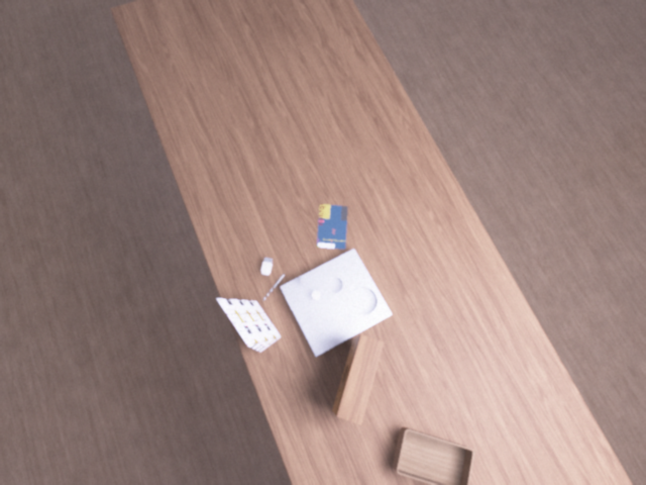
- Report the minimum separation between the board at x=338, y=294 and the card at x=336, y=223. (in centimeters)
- Approximately 1.0 centimetres.
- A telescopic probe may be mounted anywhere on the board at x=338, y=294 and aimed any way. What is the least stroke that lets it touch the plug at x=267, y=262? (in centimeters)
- Approximately 3.2 centimetres.
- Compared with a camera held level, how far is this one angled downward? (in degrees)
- Approximately 73 deg.
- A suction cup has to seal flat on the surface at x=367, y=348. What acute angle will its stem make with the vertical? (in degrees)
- Approximately 0 deg.
